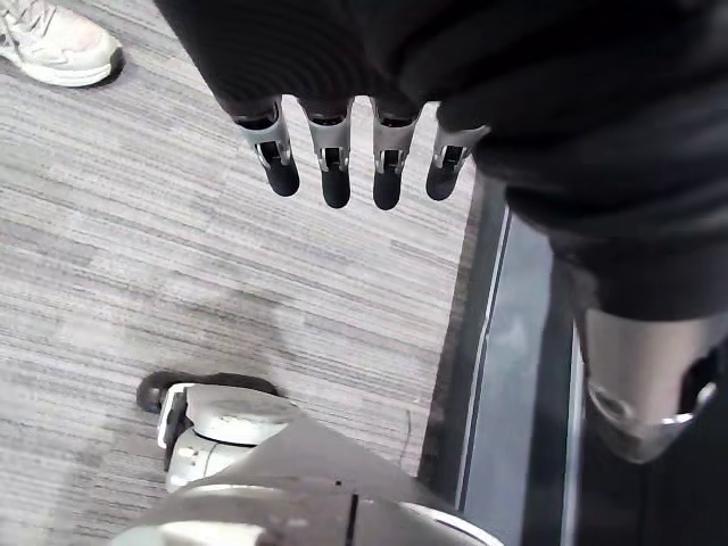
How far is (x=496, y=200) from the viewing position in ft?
2.06

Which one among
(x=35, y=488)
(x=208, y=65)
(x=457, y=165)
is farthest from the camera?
(x=35, y=488)

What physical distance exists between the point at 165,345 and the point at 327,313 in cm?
24.0

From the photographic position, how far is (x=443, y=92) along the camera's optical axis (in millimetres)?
65

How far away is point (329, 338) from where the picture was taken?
58.0cm

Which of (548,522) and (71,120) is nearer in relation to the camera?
(548,522)

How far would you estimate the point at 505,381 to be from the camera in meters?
0.51

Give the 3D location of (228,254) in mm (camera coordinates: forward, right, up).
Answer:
(554, -235, 48)

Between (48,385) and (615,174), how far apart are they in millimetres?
636

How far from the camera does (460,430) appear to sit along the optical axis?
1.636 feet

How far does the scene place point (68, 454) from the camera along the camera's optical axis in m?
0.45

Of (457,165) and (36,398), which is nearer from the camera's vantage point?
(457,165)

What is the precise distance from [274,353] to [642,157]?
1.801ft

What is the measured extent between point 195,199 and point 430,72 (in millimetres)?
582

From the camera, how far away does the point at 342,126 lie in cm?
13.9

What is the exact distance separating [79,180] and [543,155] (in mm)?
656

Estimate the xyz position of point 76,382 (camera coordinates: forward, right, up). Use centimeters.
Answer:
(46.7, -40.2, -13.2)

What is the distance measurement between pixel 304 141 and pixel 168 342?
40.1 cm

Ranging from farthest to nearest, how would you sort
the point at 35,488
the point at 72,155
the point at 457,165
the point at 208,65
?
1. the point at 72,155
2. the point at 35,488
3. the point at 457,165
4. the point at 208,65

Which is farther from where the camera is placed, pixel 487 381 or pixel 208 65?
pixel 487 381

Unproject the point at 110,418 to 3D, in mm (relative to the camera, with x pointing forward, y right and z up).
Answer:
(472, -359, -181)

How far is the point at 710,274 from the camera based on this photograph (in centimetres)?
6.4

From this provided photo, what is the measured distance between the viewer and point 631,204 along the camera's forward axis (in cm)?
6.0
